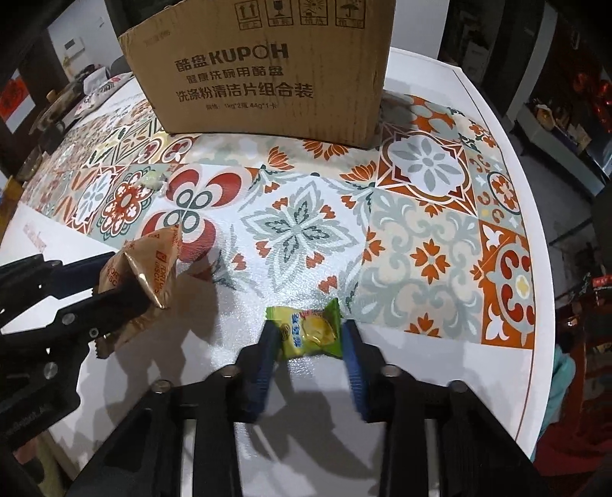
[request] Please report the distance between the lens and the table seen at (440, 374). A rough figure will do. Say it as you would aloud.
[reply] eleven centimetres
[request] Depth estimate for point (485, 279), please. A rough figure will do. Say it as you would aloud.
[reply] thirteen centimetres
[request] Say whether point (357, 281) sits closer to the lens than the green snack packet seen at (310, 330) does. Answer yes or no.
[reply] no
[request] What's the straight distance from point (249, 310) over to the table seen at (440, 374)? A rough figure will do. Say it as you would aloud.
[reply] twelve centimetres
